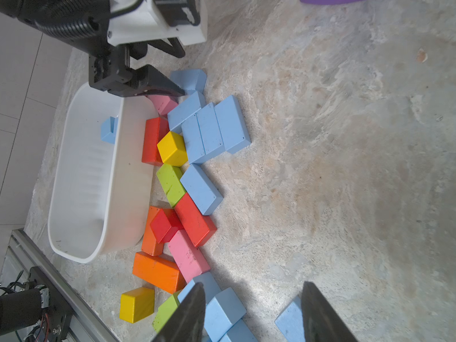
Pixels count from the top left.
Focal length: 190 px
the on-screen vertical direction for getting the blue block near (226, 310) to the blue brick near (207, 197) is up
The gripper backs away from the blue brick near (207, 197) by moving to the right.
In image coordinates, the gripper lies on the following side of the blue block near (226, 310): right.
